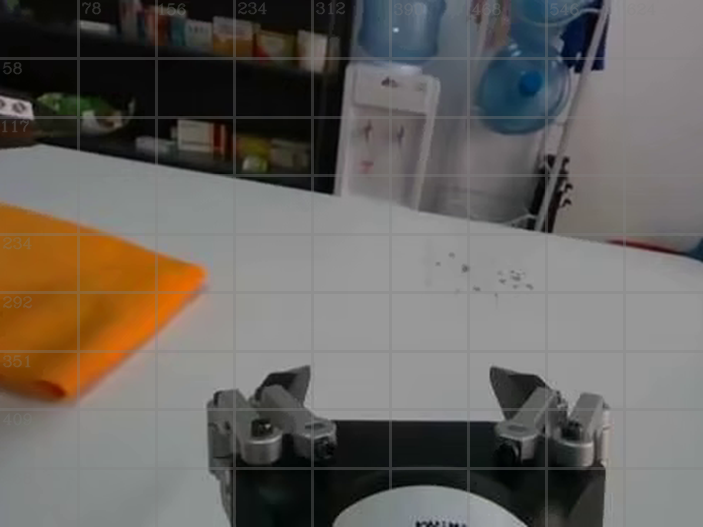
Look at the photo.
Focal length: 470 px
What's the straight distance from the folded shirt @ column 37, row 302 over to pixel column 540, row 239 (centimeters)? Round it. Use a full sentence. The real-world distance between the folded shirt @ column 37, row 302 and pixel column 540, row 239 is approximately 55 cm.
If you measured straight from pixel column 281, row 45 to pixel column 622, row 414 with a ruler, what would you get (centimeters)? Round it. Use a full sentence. Taking depth into account, pixel column 281, row 45 and pixel column 622, row 414 are 169 cm apart.
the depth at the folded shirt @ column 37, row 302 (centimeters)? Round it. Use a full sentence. The z-distance from the camera to the folded shirt @ column 37, row 302 is 36 cm.
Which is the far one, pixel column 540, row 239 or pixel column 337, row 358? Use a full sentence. Between pixel column 540, row 239 and pixel column 337, row 358, the object deeper in the scene is pixel column 540, row 239.
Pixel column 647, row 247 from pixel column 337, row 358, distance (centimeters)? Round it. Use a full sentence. Pixel column 647, row 247 and pixel column 337, row 358 are 200 cm apart.
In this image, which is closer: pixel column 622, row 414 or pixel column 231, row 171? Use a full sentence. Between pixel column 622, row 414 and pixel column 231, row 171, the one that comes first in depth is pixel column 622, row 414.
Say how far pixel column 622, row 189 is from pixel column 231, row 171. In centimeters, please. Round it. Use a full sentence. The real-world distance between pixel column 622, row 189 and pixel column 231, row 171 is approximately 153 cm.
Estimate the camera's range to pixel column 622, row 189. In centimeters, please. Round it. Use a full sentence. From where the picture was taken, pixel column 622, row 189 is about 182 cm away.
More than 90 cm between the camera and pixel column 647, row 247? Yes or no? Yes
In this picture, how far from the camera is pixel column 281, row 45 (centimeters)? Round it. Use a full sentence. The z-distance from the camera to pixel column 281, row 45 is 169 cm.
